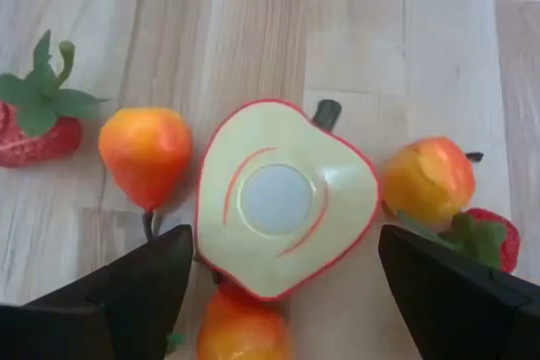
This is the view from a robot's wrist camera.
1. Wider than 3 cm? I mean the half apple.
(A) Yes (B) No
A
2. How far is the strawberry from where the picture was taken?
(A) 20 cm (B) 34 cm (C) 11 cm
C
3. How far into the scene is the half apple, counting from the camera?
(A) 5 cm (B) 10 cm
B
